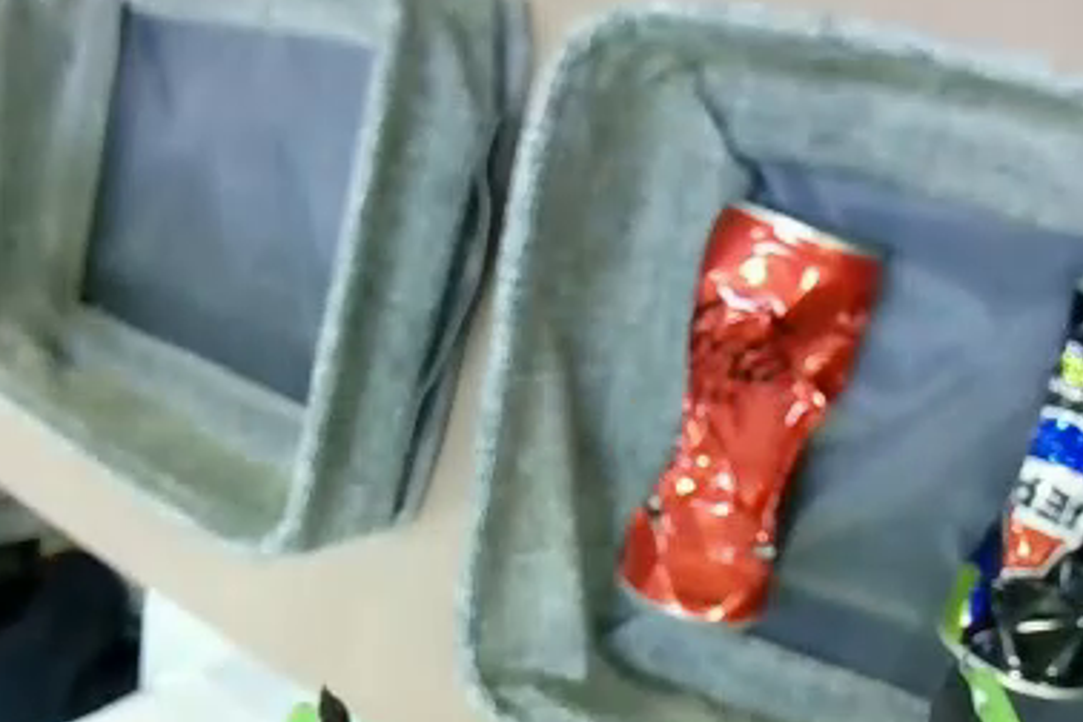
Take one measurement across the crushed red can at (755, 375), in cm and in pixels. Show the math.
True size ≈ 11.6 cm
Edges: (677, 610), (806, 224)
Apparent size = sqrt((806 - 677)^2 + (610 - 224)^2) = 407 px
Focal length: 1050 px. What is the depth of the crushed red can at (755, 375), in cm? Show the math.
Depth = focal length * true size / apparent size = 1050 * 11.6 / 407 = 29.9 cm
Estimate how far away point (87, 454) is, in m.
0.421
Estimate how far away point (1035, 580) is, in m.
0.256
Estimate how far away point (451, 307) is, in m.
0.374
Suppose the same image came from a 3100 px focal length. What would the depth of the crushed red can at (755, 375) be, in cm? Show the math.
Depth = focal length * true size / apparent size = 3100 * 11.6 / 407 = 88.4 cm
